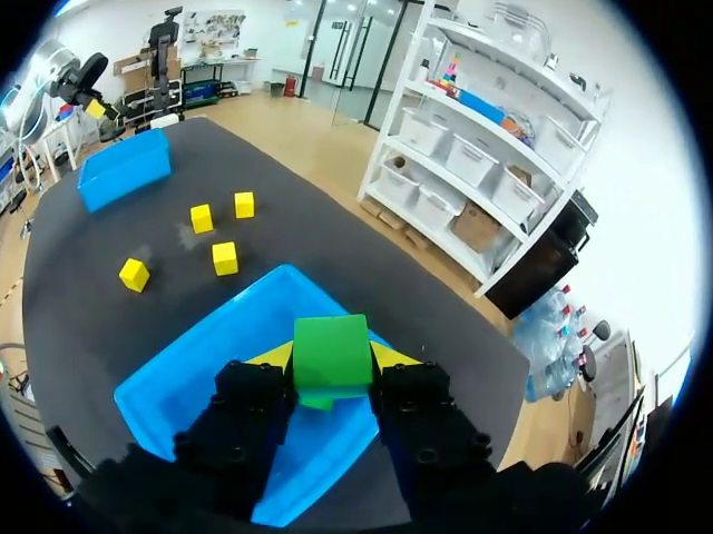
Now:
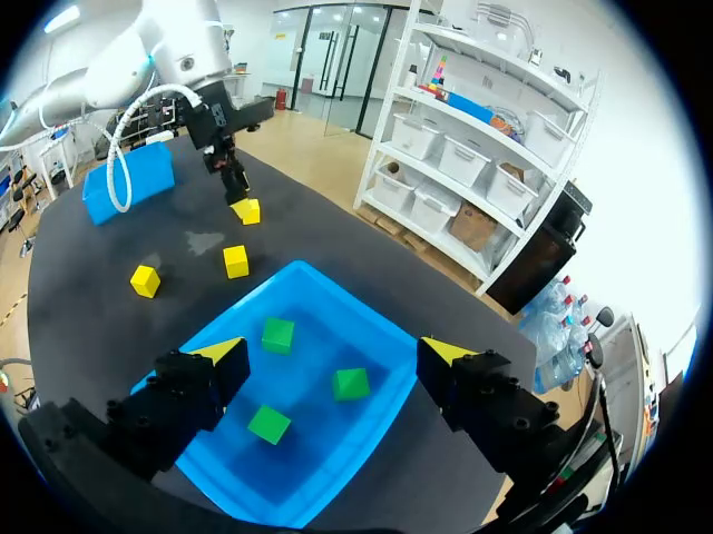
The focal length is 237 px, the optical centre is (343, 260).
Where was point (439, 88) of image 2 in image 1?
[451, 85]
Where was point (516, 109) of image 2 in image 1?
[528, 112]
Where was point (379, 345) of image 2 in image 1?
hidden
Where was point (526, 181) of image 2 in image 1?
[533, 186]
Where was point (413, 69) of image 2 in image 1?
[425, 64]
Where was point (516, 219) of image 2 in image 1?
[520, 224]
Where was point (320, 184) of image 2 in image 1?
[324, 174]
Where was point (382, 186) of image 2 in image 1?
[387, 180]
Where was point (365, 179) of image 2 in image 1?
[370, 172]
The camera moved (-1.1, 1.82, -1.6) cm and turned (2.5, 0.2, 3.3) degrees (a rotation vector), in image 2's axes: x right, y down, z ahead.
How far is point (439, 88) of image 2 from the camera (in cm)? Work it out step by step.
In image 1: (451, 85)
Lens distortion: too large to triangulate
Estimated depth ≈ 104.2 cm
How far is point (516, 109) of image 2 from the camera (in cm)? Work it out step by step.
In image 1: (528, 112)
Lens distortion: too large to triangulate
Estimated depth ≈ 92.7 cm
